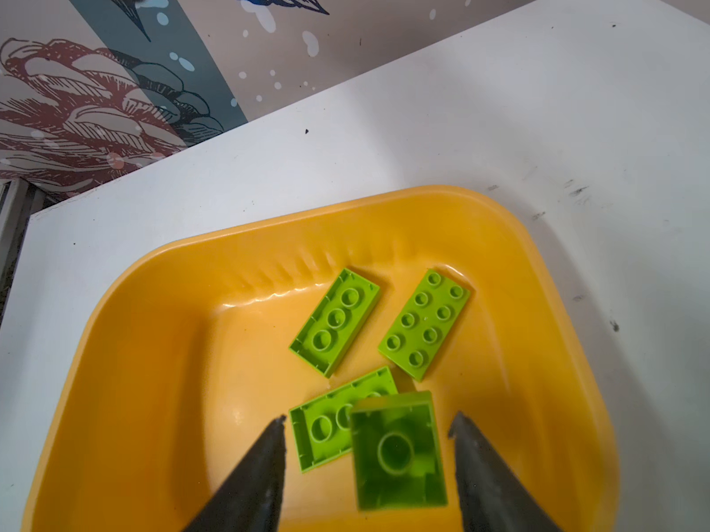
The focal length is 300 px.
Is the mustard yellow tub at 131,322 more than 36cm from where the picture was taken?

No

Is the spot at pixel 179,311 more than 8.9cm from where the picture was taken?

Yes

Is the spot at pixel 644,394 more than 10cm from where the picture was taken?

Yes

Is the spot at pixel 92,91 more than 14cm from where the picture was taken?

Yes

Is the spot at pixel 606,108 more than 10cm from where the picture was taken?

Yes

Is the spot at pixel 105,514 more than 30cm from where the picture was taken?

No

